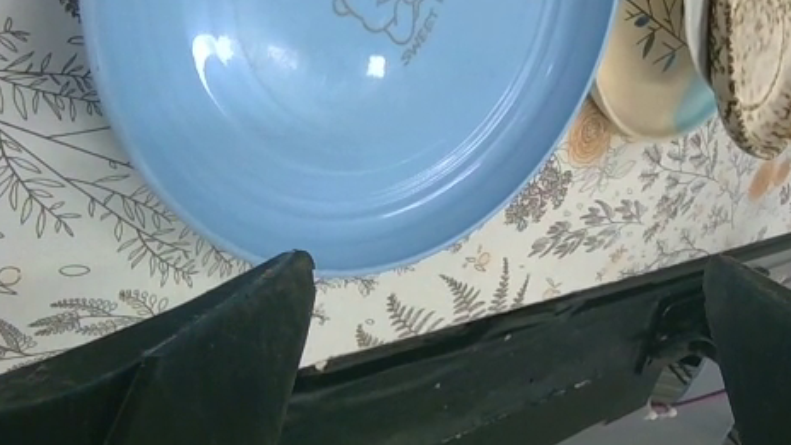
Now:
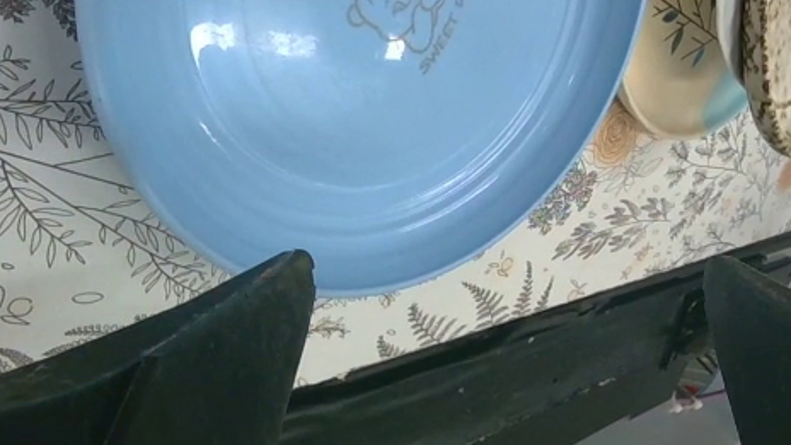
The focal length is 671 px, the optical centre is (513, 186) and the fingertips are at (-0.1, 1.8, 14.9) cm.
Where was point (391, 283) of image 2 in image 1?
[370, 268]
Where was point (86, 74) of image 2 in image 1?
[85, 53]
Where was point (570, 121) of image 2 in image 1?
[546, 114]
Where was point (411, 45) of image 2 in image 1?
[394, 36]
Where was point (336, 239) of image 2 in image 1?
[320, 223]
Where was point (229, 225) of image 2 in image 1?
[220, 205]
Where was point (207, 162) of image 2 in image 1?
[199, 144]
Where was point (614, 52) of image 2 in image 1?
[588, 47]
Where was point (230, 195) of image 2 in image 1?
[219, 175]
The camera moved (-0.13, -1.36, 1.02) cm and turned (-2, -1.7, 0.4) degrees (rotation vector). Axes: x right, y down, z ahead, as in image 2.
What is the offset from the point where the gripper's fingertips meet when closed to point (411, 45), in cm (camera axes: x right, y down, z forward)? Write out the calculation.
Same point in image 1: (394, 36)
Lens distortion: small
With the camera's turn undone = (394, 36) rotated by (2, 1.7, -0.4) degrees = (412, 13)
Shift in y = 13 - 45 = -32 px
Pixels from centre = 13 - 186 = -173 px
Depth = (focal length * move down - pixels from centre * move ahead) / shift = (671 * (-1.36) - (-173) * 1.02) / (-32) = (-912.56 - (-176.46)) / (-32) = -736.1 / (-32) = 23.0 cm
Right of the camera = (x - centre x) * depth / focal length = (411 - 513) * 23.0 / 671 = -3.5 cm
Down from the camera = (y - centre y) * depth / focal length = (45 - 186) * 23.0 / 671 = -4.8 cm
From the fingertips = (right, down, depth) - fingertips = (-3.5, -4.8, 23.0) - (-0.1, 1.8, 14.9) = (-3.4, -6.6, 8.1) cm
Would closing now pinch that exact spot? no
